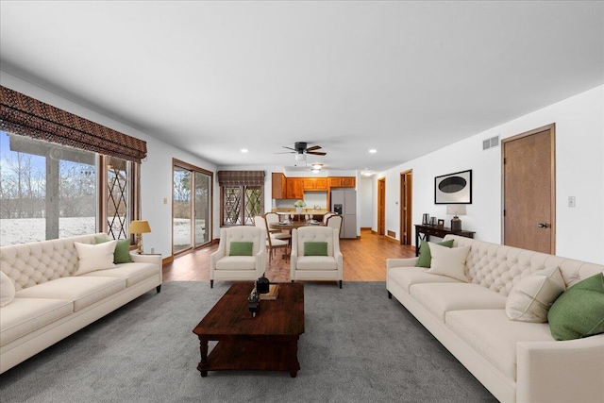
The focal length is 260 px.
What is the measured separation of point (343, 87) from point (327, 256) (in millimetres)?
2476

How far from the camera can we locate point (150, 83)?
275 cm

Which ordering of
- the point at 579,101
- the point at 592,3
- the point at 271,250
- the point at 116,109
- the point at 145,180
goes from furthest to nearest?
the point at 271,250, the point at 145,180, the point at 116,109, the point at 579,101, the point at 592,3

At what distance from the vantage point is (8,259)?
7.95 ft

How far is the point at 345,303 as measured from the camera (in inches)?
129

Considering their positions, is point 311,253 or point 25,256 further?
point 311,253

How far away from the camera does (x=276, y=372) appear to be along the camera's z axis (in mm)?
1930

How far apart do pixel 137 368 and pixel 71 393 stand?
37 centimetres

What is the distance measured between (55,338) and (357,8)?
133 inches

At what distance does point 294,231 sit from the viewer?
4281 mm

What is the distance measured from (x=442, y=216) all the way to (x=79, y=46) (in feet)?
21.0

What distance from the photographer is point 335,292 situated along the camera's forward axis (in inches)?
145

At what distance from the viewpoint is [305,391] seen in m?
1.74

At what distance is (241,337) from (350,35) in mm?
2305

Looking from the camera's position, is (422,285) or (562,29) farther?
(422,285)

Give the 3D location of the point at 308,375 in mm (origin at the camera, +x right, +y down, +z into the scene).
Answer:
(44, 1254, 1900)

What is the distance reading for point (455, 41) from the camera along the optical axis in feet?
6.61

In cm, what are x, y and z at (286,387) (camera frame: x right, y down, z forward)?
(-10, 125, 177)

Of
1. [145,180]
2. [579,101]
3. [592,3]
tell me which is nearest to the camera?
[592,3]

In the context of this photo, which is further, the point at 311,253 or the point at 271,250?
the point at 271,250

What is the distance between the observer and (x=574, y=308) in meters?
1.51

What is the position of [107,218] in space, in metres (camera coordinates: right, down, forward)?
(-2.92, 0.25, 3.94)

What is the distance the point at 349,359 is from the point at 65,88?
398cm
